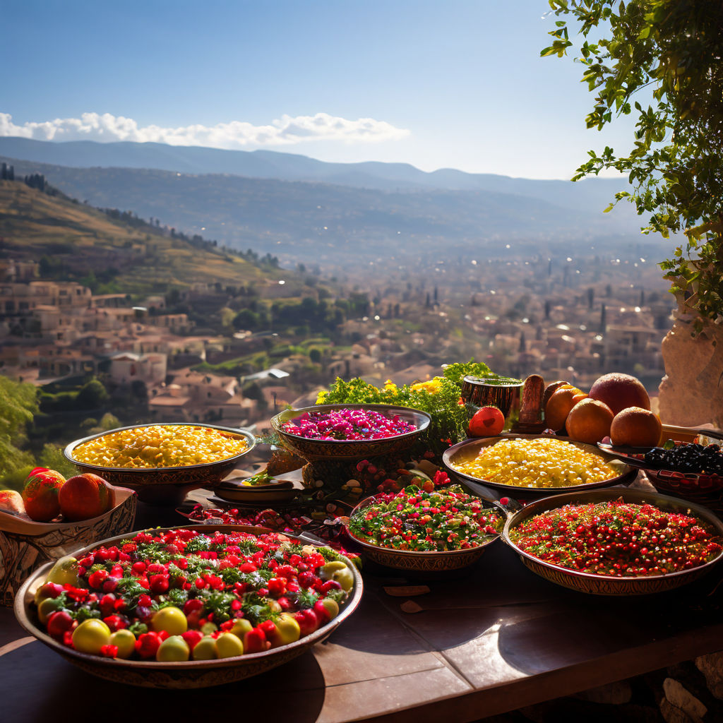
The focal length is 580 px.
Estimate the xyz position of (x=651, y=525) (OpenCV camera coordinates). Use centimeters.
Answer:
(102, 57, 202)

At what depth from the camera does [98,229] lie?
39438 millimetres

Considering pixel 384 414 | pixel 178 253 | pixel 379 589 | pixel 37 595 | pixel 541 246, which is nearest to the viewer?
pixel 37 595

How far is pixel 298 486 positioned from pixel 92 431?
28794mm

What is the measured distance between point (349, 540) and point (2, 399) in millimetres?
28315

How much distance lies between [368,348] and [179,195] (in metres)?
18.4

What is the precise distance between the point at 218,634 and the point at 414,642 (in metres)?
0.70

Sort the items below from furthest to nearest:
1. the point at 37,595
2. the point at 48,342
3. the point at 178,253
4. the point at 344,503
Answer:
the point at 178,253
the point at 48,342
the point at 344,503
the point at 37,595

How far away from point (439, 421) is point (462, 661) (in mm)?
1858

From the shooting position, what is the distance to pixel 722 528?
6.84 ft

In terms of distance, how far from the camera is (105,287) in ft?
123

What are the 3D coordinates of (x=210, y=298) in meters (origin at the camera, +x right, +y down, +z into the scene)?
(-9.83, -4.10, 37.38)

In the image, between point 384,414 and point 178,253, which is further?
point 178,253

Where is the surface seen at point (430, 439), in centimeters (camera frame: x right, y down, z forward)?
(41, 47, 345)

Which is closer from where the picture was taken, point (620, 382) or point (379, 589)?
point (379, 589)

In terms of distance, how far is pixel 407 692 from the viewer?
1.56m

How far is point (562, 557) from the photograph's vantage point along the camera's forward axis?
197 centimetres

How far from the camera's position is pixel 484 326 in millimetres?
33156

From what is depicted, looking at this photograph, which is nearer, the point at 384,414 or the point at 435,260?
the point at 384,414

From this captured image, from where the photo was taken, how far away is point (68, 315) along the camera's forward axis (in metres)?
35.5

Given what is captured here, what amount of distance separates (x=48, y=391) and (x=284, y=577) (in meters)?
33.6

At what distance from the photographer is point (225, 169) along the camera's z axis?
1876 inches

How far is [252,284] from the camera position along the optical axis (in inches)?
1535
